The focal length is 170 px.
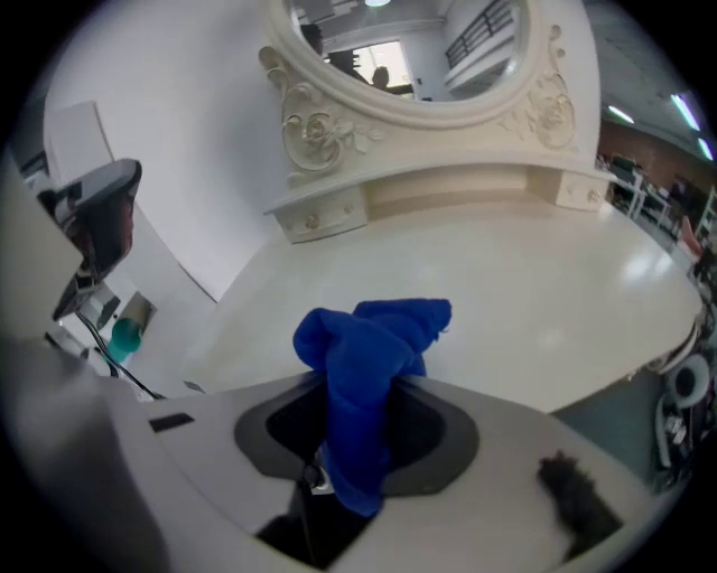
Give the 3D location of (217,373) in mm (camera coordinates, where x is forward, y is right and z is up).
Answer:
(161, -178, -106)

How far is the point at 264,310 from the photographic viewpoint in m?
0.216

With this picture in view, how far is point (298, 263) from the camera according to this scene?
27.7 centimetres

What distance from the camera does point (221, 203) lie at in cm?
41.5

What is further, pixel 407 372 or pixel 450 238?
pixel 450 238

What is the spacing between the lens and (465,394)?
0.214 feet

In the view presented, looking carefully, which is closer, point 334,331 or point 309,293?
point 334,331

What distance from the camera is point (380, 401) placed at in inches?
3.19

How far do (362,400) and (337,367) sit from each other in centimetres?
2.2

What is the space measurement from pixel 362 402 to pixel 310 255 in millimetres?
249

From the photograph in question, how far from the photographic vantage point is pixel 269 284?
0.258m

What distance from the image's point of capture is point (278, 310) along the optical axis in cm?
20.8

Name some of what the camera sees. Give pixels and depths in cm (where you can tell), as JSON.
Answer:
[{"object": "cloth", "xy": [370, 359], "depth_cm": 8.5}, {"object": "tabletop", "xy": [537, 302]}]

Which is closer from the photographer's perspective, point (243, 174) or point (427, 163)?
point (427, 163)

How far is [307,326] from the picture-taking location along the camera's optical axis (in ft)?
0.327

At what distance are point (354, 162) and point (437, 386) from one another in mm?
391

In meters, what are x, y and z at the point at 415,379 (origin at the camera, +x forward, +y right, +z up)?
(0.087, 0.031, -0.052)

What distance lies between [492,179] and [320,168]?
0.378m
